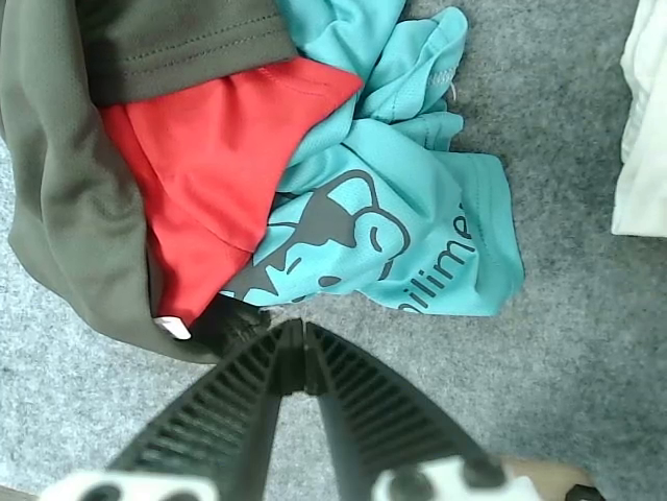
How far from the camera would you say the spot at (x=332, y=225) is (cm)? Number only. 20.1
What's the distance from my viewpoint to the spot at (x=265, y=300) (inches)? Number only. 8.7
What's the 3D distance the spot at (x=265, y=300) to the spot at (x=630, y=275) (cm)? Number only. 17.8
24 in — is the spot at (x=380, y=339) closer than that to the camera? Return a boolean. true
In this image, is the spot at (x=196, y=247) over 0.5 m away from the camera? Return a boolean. false
